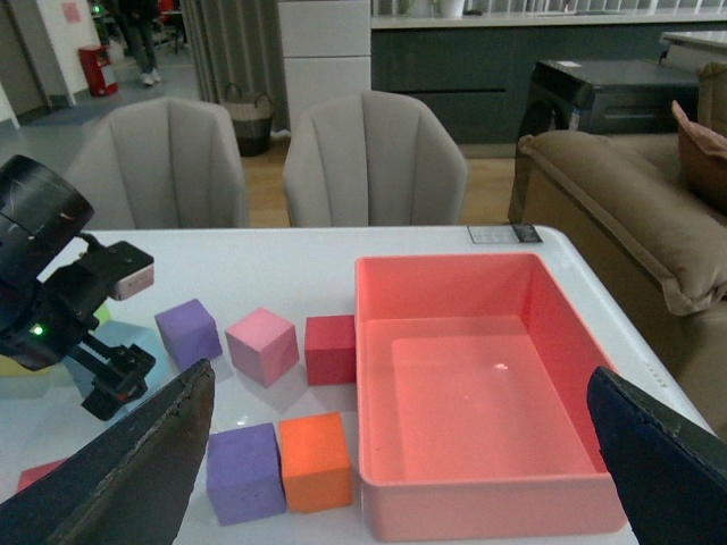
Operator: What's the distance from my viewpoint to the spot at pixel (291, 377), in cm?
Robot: 56.6
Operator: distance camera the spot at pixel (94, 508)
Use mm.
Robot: 62
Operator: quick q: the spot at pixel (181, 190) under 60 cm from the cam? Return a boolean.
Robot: False
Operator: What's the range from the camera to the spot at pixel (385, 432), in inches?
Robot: 19.3
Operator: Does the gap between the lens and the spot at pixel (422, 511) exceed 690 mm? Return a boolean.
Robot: False
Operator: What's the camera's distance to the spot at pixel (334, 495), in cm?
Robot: 41.3
